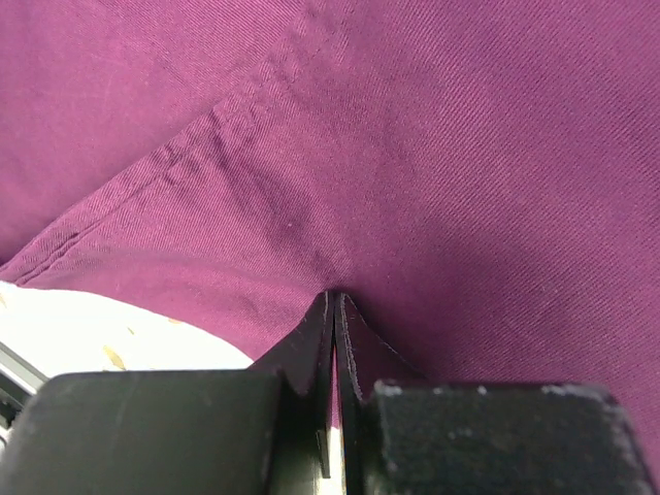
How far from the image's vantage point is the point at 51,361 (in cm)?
30.1

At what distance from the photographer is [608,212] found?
0.323 feet

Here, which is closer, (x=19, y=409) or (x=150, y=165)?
(x=150, y=165)

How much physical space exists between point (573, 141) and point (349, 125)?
0.188 feet

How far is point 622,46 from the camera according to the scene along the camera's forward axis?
84mm

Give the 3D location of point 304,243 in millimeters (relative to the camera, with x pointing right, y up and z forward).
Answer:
(-11, 3, 138)

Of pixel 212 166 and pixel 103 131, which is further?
pixel 103 131

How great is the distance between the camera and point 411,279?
127 millimetres

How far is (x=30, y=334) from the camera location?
293mm

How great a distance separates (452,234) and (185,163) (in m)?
0.09

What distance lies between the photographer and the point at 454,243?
115 millimetres

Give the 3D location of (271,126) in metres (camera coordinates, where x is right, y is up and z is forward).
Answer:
(-0.021, 0.039, 0.125)

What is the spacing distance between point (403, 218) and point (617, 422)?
0.09 metres

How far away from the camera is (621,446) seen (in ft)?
0.10

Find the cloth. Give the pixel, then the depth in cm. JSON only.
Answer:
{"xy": [414, 134], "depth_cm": 10.6}

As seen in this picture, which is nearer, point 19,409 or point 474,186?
point 474,186

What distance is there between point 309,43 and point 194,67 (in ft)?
0.14

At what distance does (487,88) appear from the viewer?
0.312 feet
